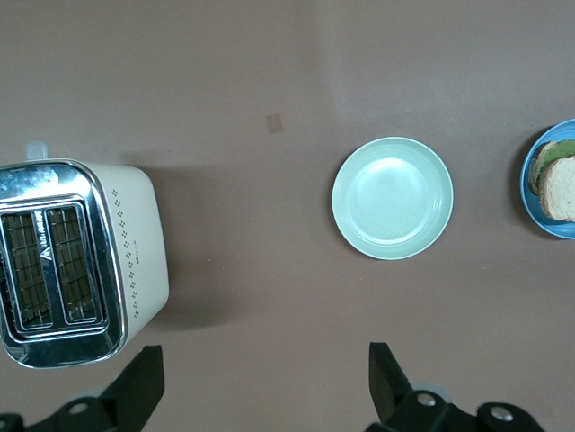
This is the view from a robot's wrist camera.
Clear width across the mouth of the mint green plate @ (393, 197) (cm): 18.2
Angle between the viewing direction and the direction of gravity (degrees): 6
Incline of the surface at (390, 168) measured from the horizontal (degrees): 3
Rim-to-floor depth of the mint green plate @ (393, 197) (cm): 1.3
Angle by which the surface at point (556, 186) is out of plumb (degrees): 85
